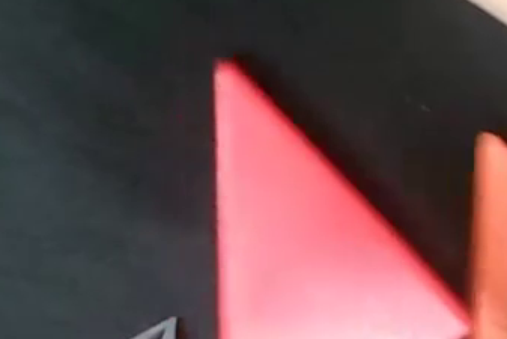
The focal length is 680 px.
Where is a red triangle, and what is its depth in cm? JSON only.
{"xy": [334, 312], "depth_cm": 14.3}
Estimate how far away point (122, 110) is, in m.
0.142
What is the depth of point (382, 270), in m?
0.140
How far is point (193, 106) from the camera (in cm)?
14.0
